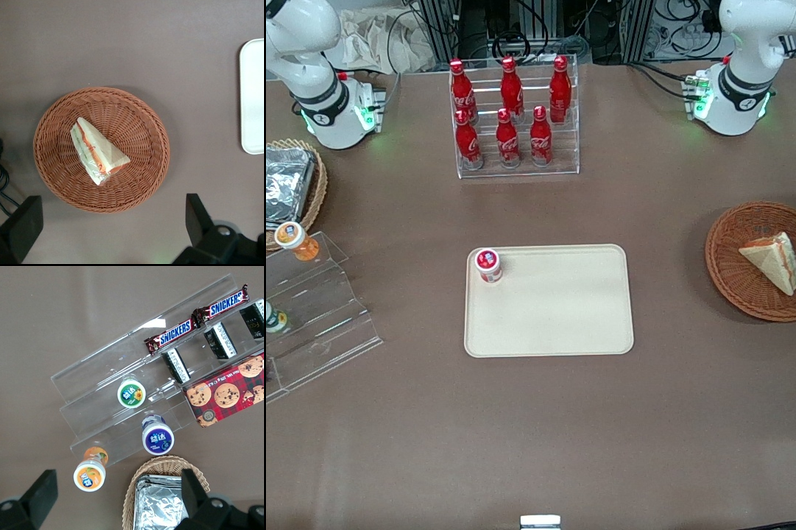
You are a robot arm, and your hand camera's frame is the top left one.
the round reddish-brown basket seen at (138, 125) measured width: 11 in
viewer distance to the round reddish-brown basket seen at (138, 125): 22 in
